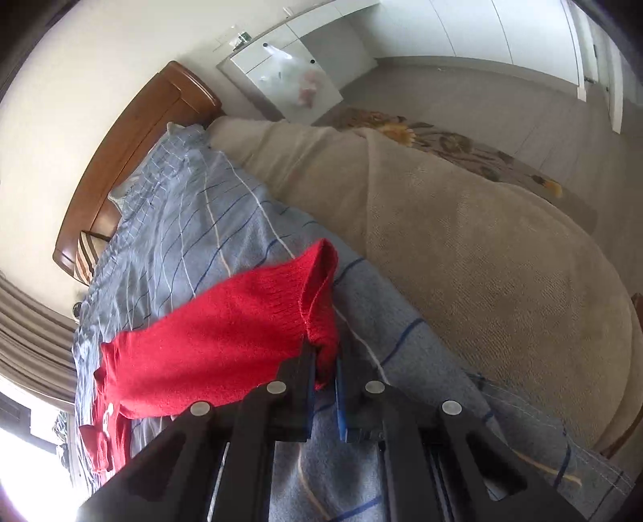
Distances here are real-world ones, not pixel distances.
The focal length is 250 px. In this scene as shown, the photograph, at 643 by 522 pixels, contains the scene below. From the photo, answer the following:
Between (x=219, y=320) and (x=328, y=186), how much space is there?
0.487ft

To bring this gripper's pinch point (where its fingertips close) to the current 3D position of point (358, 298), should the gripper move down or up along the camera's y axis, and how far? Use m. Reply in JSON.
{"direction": "up", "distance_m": 0.025}

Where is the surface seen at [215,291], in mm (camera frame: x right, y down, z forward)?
(-80, 12, 169)

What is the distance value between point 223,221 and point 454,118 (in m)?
1.169

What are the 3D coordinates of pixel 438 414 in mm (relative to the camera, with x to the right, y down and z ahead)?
(36, 44, 63)

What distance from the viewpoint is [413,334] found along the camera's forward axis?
0.096 metres

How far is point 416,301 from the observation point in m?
0.125

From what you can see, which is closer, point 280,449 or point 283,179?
point 280,449

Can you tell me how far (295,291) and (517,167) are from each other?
90.6cm

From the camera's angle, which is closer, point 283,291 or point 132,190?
point 283,291

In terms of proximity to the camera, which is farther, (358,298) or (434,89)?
(434,89)

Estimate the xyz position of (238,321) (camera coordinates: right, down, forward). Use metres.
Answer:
(-0.053, 0.028, 0.144)

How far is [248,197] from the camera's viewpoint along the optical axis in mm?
227

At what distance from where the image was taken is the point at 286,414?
6.9 cm

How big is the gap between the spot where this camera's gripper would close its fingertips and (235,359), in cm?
5.6

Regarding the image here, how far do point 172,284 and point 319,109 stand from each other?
4.860ft

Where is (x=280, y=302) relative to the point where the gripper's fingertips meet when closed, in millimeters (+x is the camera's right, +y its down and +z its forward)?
(-25, -22, 7)

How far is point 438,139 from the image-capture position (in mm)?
857

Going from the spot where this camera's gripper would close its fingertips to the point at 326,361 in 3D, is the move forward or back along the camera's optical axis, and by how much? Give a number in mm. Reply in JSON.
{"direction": "back", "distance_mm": 26}

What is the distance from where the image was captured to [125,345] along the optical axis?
28.5 centimetres

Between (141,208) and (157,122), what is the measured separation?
0.704 meters

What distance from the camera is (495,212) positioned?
0.409 feet

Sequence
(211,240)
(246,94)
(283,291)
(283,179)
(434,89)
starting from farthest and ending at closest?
1. (246,94)
2. (434,89)
3. (283,179)
4. (211,240)
5. (283,291)

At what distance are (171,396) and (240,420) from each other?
0.150 m

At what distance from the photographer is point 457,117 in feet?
2.810

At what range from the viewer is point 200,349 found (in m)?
0.156

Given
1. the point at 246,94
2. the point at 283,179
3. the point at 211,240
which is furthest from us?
the point at 246,94
